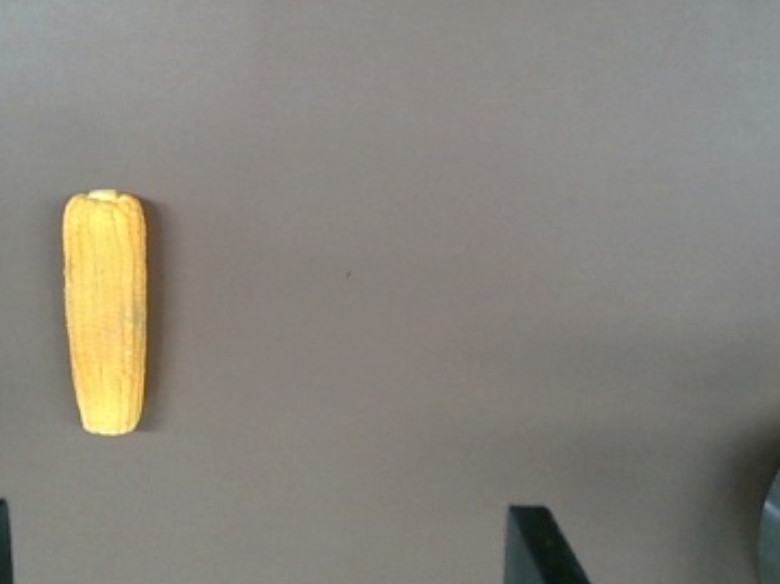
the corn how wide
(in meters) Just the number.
0.049
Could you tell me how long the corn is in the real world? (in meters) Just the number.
0.156
